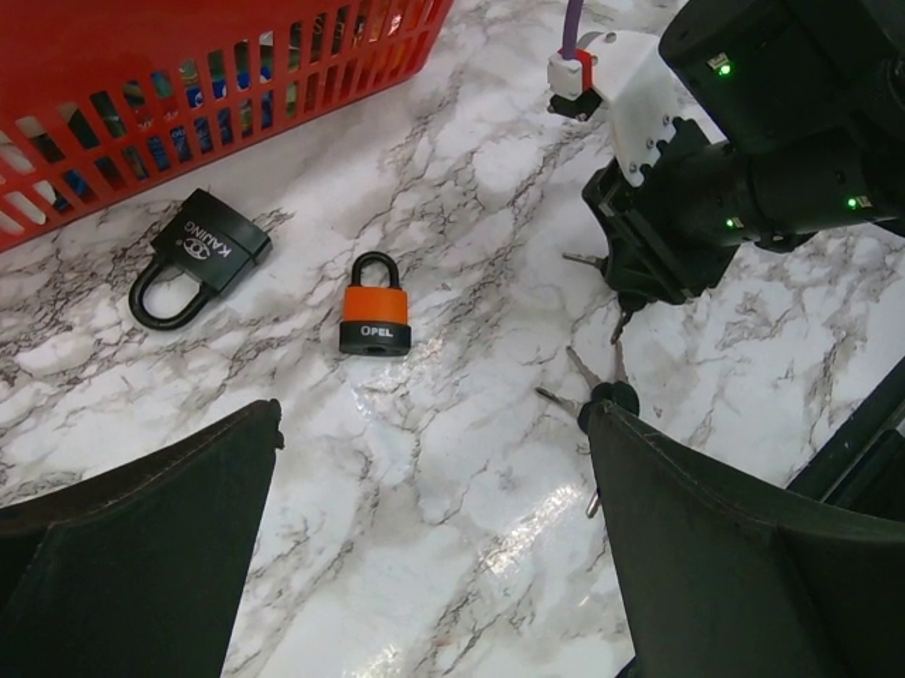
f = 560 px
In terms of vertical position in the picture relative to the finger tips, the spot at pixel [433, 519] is further down.
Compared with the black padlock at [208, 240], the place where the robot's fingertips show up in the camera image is lower.
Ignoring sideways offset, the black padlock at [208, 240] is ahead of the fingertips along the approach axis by 7.3 inches.
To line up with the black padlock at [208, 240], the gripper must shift left.
